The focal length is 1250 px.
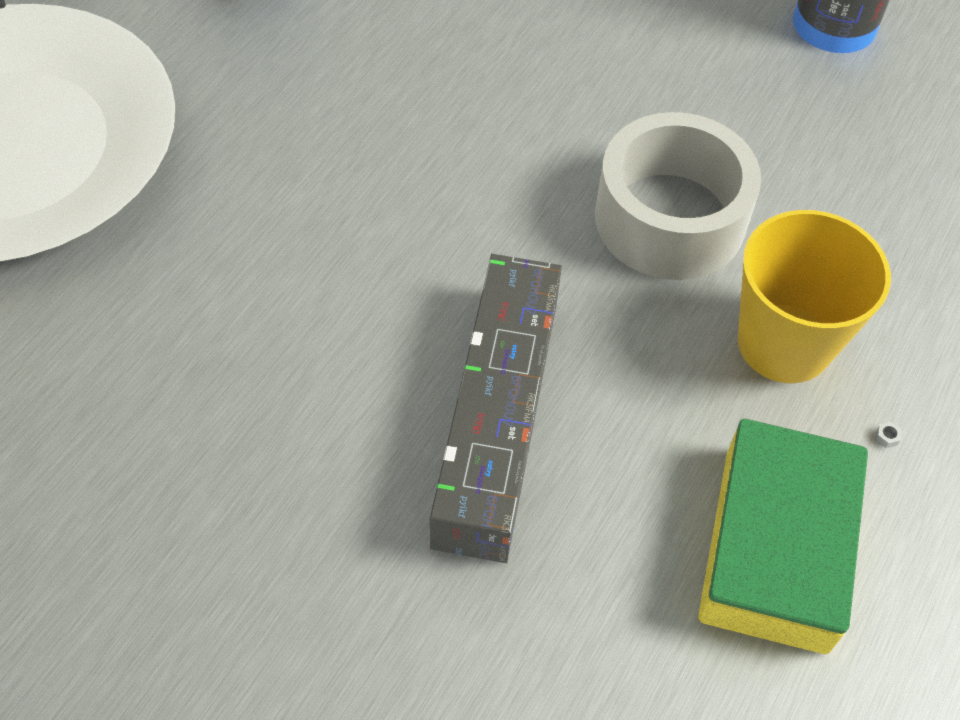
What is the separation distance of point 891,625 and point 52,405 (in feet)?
1.612

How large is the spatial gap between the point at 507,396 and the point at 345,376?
110 mm

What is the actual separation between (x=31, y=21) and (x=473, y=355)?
426 mm

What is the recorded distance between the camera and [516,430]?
2.249 ft

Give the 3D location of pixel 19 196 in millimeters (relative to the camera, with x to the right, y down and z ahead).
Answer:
(-300, -106, 812)

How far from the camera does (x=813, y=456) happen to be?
0.685 metres

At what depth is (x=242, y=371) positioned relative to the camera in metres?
0.750

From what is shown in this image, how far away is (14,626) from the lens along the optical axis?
26.04 inches

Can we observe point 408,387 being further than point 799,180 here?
No

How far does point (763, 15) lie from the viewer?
36.49 inches

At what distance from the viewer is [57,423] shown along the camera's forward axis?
0.727m

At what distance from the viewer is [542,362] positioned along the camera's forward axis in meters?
0.710

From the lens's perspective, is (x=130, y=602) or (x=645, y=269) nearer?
(x=130, y=602)

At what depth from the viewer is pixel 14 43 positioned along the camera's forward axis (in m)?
0.875

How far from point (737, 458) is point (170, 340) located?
0.345 m

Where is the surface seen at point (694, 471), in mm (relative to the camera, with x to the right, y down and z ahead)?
(124, 64, 721)

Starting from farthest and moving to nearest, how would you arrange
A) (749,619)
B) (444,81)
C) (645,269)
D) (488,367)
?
1. (444,81)
2. (645,269)
3. (488,367)
4. (749,619)
